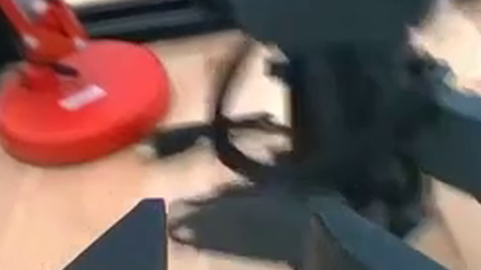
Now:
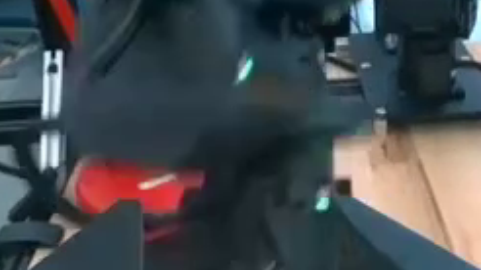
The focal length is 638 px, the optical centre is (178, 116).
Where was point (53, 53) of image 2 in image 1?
out of view
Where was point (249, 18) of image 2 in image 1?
moved
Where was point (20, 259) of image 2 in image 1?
out of view
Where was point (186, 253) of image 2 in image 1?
moved
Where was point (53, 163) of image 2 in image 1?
out of view
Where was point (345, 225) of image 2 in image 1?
on the gripper
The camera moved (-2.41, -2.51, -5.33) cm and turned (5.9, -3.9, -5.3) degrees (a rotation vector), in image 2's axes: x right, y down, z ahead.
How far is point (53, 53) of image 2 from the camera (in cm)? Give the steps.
In image 1: out of view, so can't triangulate
Depth by eye ≈ 63.4 cm
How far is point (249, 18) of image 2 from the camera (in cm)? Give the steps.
In image 1: it moved, so can't triangulate
Depth by eye ≈ 20.7 cm
